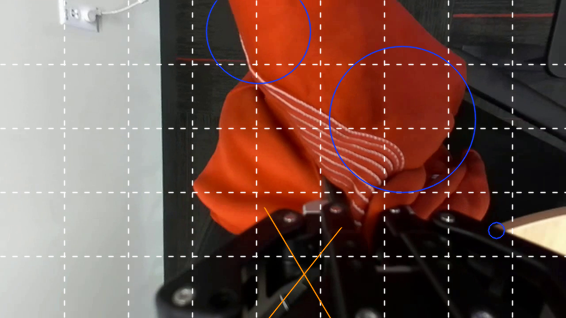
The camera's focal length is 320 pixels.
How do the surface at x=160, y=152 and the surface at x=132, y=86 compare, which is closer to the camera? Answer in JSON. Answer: {"answer": "surface at x=132, y=86"}
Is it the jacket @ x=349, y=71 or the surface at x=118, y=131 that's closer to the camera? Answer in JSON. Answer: {"answer": "jacket @ x=349, y=71"}
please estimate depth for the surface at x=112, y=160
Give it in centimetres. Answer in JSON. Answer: {"answer_cm": 114.3}
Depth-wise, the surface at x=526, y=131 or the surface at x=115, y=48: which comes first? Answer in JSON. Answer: {"answer": "surface at x=526, y=131"}
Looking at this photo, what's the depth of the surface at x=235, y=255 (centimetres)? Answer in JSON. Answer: {"answer_cm": 9.9}
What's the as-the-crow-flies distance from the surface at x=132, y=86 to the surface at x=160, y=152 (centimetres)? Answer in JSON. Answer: {"answer_cm": 31.0}
